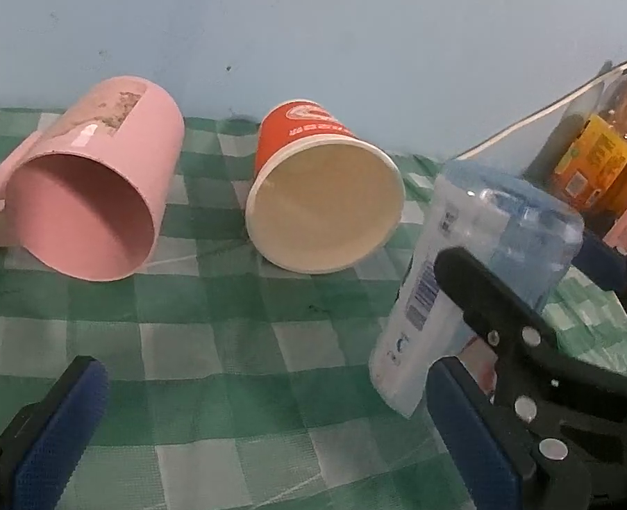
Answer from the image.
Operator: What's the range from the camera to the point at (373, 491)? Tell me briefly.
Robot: Somewhere near 17.5 cm.
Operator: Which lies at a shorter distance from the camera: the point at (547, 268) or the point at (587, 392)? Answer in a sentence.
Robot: It looks like the point at (587, 392) is nearer.
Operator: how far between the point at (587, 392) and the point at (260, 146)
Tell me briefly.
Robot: Around 22.4 cm, point to point.
